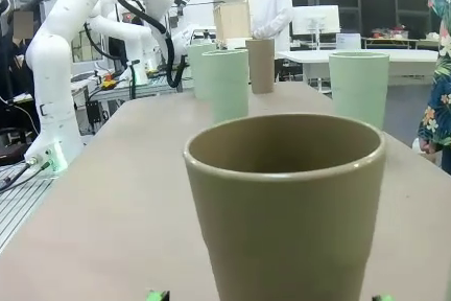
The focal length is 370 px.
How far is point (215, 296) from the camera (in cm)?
30.6
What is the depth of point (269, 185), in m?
0.126
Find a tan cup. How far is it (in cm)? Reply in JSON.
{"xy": [285, 184], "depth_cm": 12.5}
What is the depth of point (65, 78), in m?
0.947
